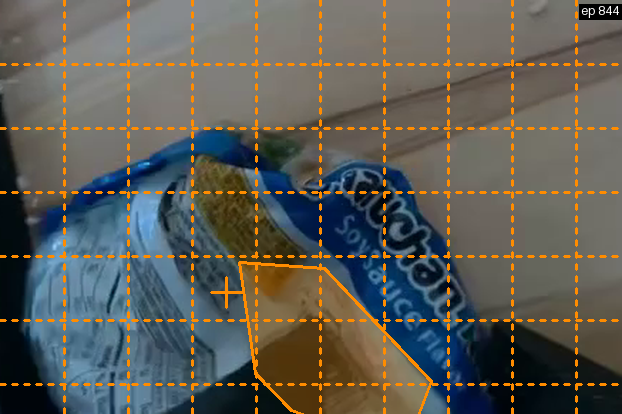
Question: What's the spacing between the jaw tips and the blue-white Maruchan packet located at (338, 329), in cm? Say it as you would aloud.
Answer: Two centimetres

